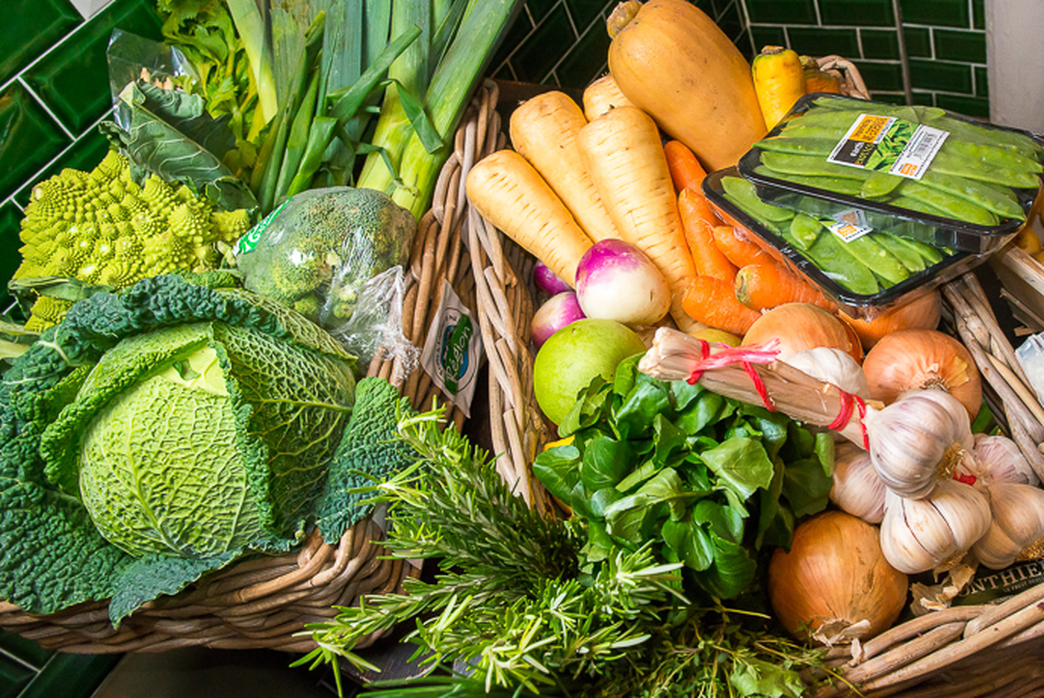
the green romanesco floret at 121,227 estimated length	0.18 m
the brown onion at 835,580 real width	0.08 m
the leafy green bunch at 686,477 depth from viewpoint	0.42 m
